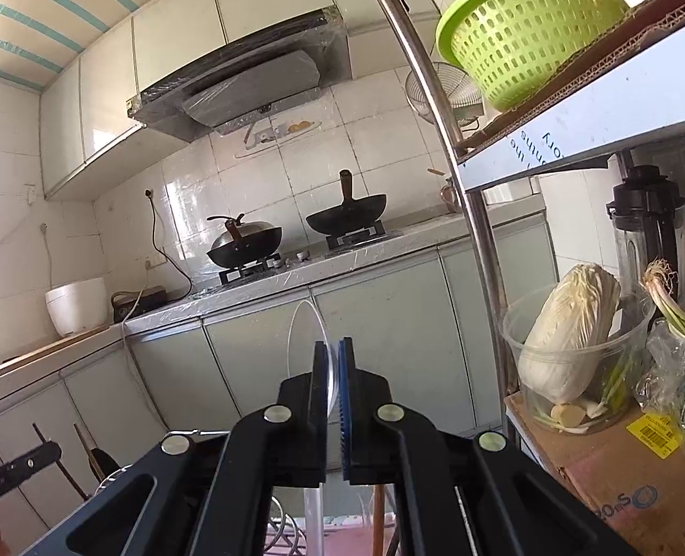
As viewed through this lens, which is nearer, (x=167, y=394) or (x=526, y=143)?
(x=526, y=143)

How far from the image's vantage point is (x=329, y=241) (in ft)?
4.102

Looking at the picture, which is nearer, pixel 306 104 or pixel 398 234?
pixel 398 234

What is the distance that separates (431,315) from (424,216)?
64.0cm

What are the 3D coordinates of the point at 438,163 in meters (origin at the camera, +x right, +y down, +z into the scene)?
(0.448, -0.525, 1.408)

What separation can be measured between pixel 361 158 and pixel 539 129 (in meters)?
1.316

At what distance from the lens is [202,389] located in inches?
41.97

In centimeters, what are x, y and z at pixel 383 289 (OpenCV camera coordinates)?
(12.1, 3.4, 95.6)

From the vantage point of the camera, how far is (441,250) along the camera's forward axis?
0.925m

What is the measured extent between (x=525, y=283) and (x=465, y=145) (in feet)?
2.299

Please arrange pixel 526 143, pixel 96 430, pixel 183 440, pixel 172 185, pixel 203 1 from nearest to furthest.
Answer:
pixel 183 440 < pixel 526 143 < pixel 96 430 < pixel 203 1 < pixel 172 185

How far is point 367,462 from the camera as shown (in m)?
0.068

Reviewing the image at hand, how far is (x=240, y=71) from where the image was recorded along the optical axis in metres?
1.054

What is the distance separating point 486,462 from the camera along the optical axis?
2.47 inches

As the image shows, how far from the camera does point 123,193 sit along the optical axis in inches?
61.31

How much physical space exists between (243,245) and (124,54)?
116.8 cm

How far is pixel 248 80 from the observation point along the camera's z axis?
1.120 meters

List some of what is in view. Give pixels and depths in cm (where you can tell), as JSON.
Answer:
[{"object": "cabbage tub", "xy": [575, 333], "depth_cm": 33.3}, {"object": "pink cup", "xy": [357, 554]}, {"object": "clear plastic spoon", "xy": [305, 327]}, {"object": "cardboard box", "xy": [661, 494]}]
